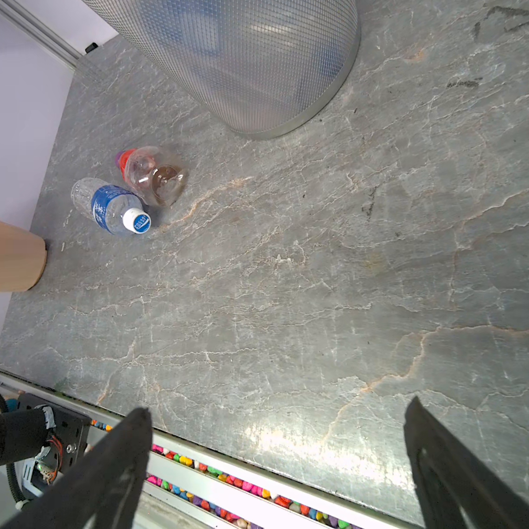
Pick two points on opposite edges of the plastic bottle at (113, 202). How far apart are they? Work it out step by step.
Actual size ≈ 6.1 cm
Edge pixels: (99, 224), (123, 189)
Size in the image = sqrt((123 - 99)^2 + (224 - 189)^2) = 42 px
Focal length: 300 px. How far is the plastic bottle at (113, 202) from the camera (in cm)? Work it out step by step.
Distance from the camera = focal length * actual size / size in the image = 300 * 6.1 / 42 = 43.6 cm
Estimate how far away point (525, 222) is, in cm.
23.6
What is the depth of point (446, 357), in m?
0.240
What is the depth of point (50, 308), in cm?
54.8
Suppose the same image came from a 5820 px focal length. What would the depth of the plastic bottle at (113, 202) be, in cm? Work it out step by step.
Distance from the camera = focal length * actual size / size in the image = 5820 * 6.1 / 42 = 845.3 cm
